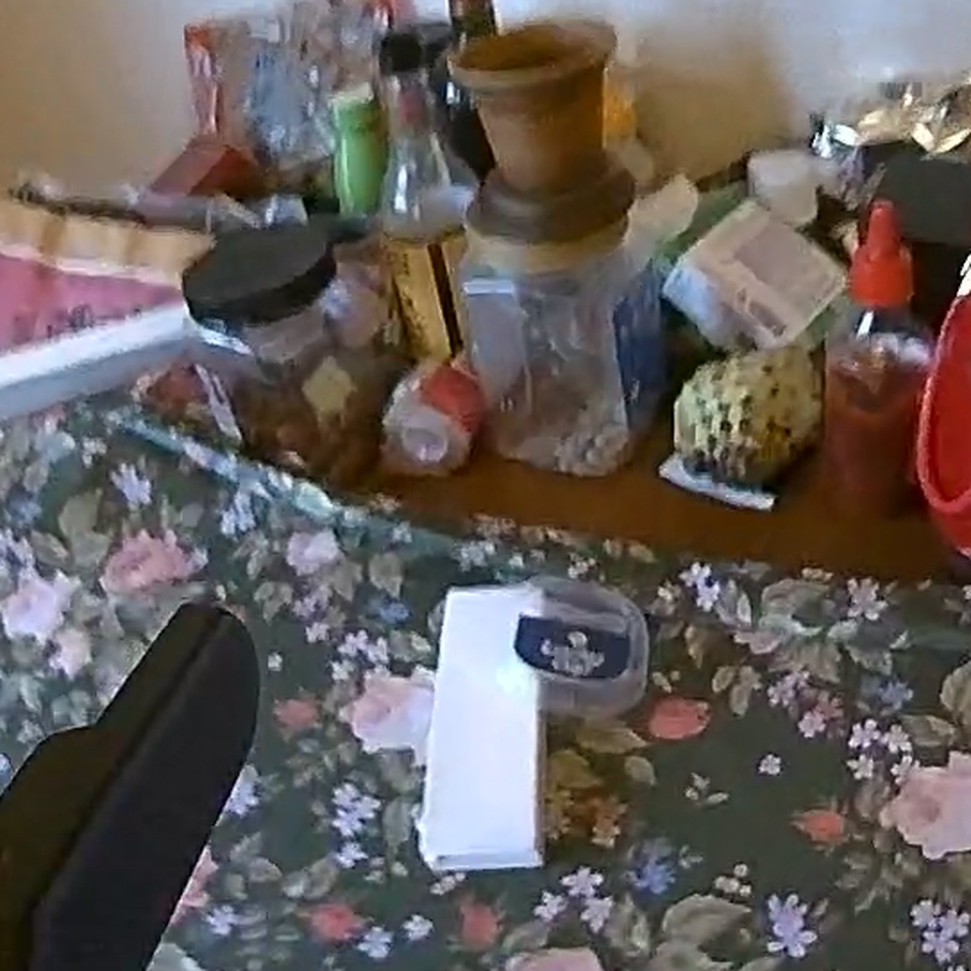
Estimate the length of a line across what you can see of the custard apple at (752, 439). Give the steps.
Physical size ≈ 7.0 cm
Edges: (738, 357), (761, 485)
Size in pixels = √((761 - 738)² + (485 - 357)²) = 130 px
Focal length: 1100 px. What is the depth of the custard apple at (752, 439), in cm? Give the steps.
Distance = focal length · physical size / size in pixels = 1100 · 7.0 / 130 = 59.2 cm
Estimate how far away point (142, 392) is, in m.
0.646
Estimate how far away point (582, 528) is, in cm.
59.7
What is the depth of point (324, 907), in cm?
41.1
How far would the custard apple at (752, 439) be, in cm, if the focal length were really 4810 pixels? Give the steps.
Distance = focal length · physical size / size in pixels = 4810 · 7.0 / 130 = 259.0 cm
